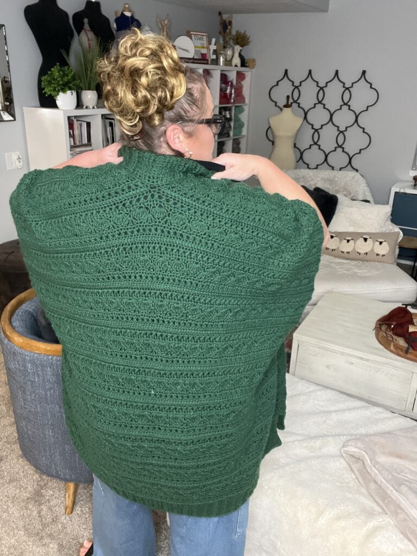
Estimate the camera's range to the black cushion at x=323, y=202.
Its depth is about 481 cm.
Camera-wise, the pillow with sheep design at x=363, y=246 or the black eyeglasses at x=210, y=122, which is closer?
The black eyeglasses is nearer the lens.
